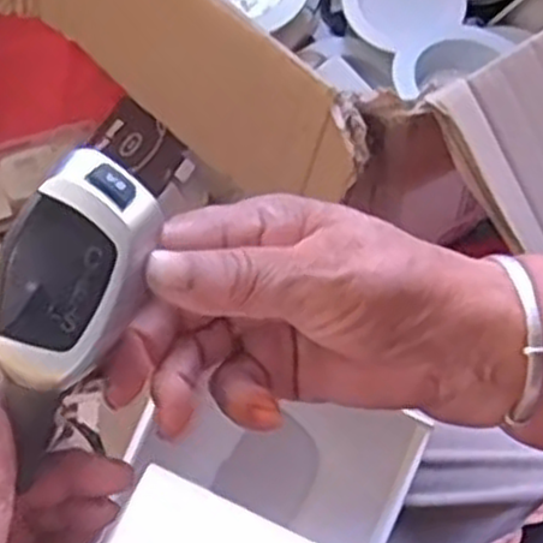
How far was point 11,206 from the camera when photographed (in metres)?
0.938

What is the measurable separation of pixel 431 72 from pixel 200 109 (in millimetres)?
242

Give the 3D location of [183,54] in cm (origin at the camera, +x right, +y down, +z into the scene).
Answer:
(-6.5, -15.9, 67.6)

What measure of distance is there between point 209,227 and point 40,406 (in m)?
0.080

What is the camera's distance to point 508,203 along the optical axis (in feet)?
1.960

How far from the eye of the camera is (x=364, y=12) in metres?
0.836

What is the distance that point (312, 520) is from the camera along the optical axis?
38.1 centimetres

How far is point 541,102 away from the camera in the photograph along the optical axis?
1.993 feet

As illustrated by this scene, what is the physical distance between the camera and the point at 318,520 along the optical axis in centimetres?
38.2

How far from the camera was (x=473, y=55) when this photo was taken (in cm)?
81.9

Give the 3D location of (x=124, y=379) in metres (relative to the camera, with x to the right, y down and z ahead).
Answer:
(-0.048, 0.035, 0.289)

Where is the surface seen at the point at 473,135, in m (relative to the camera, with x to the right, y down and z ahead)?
(0.133, -0.088, 0.590)

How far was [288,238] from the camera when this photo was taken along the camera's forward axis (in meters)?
0.300

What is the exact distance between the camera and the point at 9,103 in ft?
3.431
